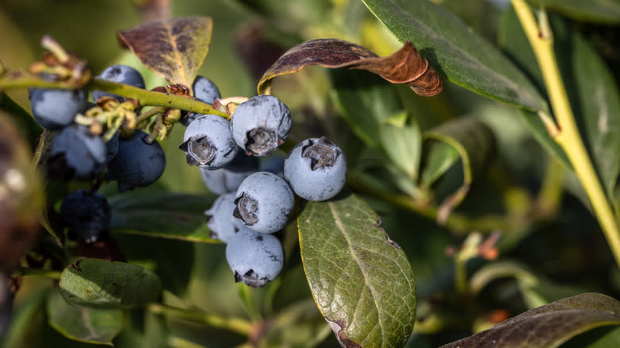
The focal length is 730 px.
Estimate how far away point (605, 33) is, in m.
0.26
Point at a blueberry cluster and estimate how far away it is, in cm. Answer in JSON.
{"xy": [254, 183], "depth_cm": 16.3}
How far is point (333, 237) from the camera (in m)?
0.17
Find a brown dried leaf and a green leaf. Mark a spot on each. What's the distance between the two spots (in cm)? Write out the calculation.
Brown dried leaf: pixel (358, 59), depth: about 15.7 cm
Green leaf: pixel (161, 214), depth: about 19.5 cm
Offset across the image: about 6.2 cm
Depth offset = 19.5 - 15.7 = 3.8 cm
Total distance = sqrt(offset across the image^2 + depth offset^2) = sqrt(6.2^2 + 3.8^2) = 7.3 cm
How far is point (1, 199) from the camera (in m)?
0.12
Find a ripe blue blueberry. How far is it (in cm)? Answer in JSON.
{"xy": [315, 169], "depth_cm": 16.3}
